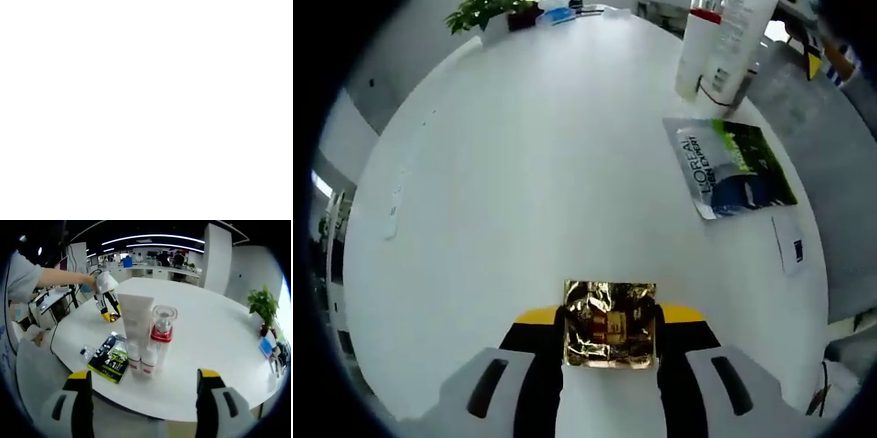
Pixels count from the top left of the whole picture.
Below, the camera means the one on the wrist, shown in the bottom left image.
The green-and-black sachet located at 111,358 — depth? 25.4cm.
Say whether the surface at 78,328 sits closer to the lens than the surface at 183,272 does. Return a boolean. True
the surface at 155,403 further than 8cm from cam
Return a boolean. True
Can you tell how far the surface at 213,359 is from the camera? 23.9cm.
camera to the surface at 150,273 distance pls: 350.7cm.
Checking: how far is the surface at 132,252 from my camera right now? 412.8cm.
